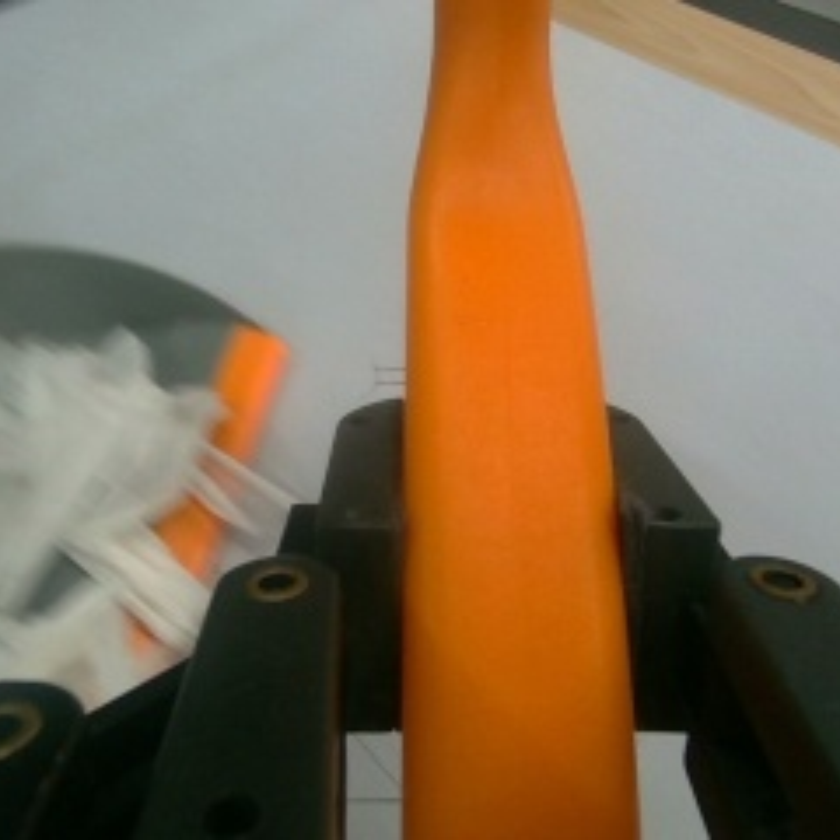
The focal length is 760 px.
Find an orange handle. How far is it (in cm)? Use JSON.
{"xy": [516, 705], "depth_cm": 7.3}
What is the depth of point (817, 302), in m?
0.269
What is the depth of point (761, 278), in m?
0.278
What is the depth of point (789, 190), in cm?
30.6
